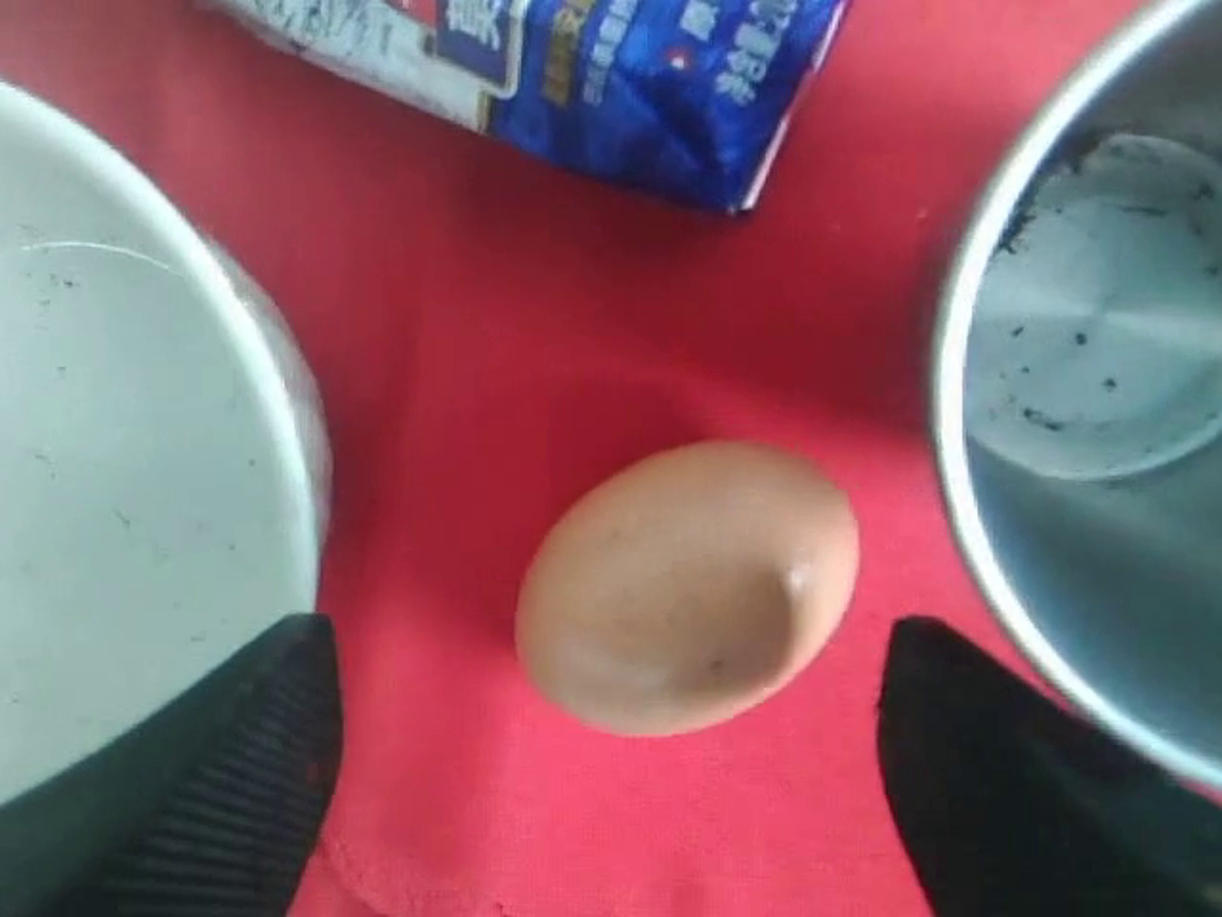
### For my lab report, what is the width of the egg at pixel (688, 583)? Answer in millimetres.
58 millimetres

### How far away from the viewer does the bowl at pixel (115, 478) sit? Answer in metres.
0.183 metres

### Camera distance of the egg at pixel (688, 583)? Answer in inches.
5.4 inches

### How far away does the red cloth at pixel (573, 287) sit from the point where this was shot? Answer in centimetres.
16.5 centimetres

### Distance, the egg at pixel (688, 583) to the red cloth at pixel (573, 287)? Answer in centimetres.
5.8 centimetres

